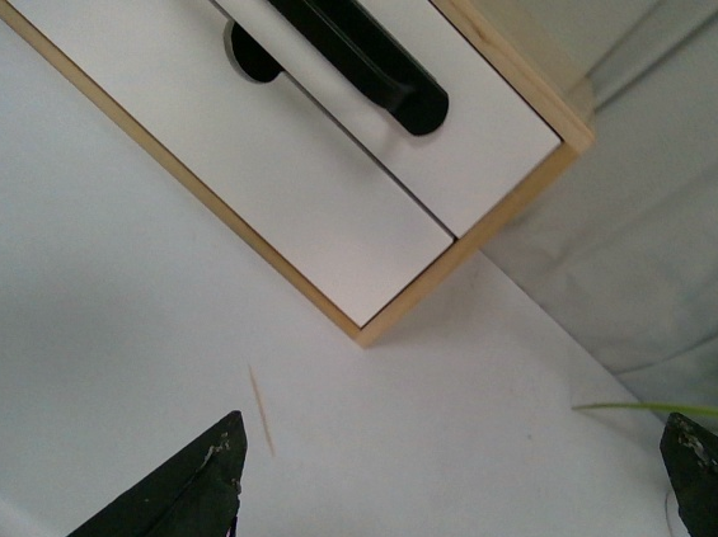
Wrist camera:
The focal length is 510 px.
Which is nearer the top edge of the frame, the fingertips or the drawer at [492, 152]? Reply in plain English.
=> The drawer at [492, 152] is closer to the top edge than the fingertips.
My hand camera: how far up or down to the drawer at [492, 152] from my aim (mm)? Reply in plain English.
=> 8 millimeters up in the wrist view.
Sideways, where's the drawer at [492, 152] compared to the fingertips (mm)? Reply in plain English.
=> 39 millimeters right or so.
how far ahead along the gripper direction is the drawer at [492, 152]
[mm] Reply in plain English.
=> About 201 millimeters along the axis.
